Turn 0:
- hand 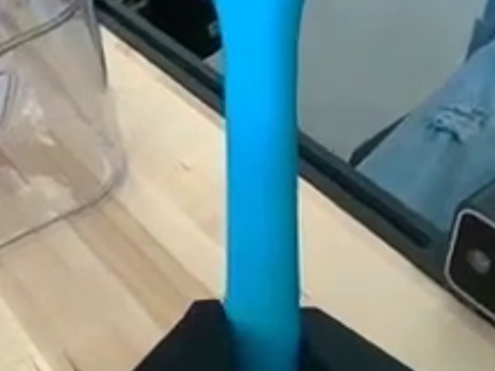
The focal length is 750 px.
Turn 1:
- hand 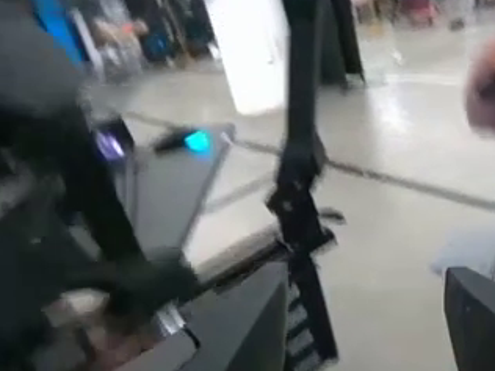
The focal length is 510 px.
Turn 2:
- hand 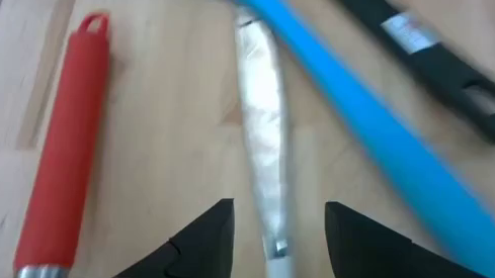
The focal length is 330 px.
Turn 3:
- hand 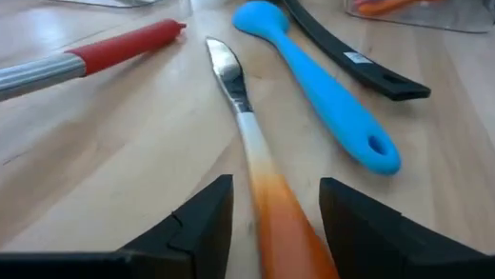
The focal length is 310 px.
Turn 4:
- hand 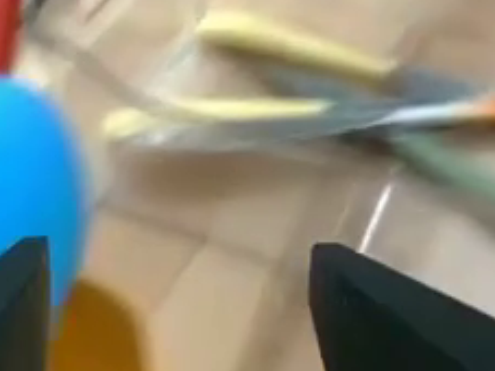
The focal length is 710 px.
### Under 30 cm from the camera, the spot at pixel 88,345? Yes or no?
Yes.

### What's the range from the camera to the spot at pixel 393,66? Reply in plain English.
The z-distance from the camera to the spot at pixel 393,66 is 39.7 cm.

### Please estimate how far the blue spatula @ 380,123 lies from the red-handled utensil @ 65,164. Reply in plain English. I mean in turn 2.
Taking depth into account, the blue spatula @ 380,123 and the red-handled utensil @ 65,164 are 13.3 cm apart.

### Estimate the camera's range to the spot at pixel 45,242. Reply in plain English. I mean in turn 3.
The distance between the camera and the spot at pixel 45,242 comes out to 9.8 cm.

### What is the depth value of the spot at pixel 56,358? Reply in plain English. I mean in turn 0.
The distance between the camera and the spot at pixel 56,358 comes out to 30.0 cm.

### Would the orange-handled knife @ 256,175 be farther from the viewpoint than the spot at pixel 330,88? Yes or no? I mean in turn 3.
No.

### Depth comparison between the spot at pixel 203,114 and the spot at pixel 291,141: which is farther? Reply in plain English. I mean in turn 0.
Out of the spot at pixel 203,114 and the spot at pixel 291,141, the one further from the camera is the spot at pixel 203,114.

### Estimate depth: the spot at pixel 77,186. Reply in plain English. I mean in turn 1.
The depth at the spot at pixel 77,186 is 53.7 cm.

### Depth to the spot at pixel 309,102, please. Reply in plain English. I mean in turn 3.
The depth of the spot at pixel 309,102 is 16.8 cm.

